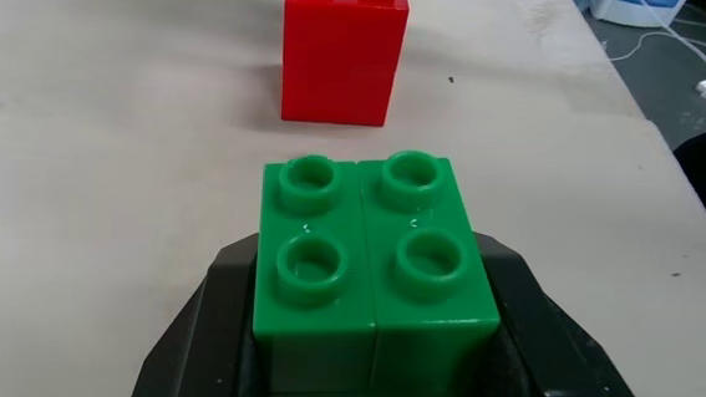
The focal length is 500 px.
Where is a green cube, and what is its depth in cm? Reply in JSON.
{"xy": [371, 280], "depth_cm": 6.9}
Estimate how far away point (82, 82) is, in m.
0.15
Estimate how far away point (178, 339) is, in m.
0.07
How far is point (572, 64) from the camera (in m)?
0.17
